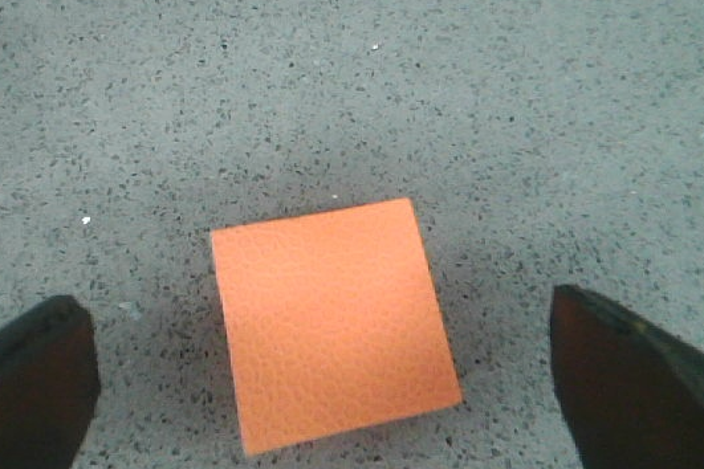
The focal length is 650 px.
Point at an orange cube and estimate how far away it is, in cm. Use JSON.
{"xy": [337, 338], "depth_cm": 18.0}
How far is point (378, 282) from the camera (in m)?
0.186
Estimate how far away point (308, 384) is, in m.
0.174
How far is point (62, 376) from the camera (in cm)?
8.8
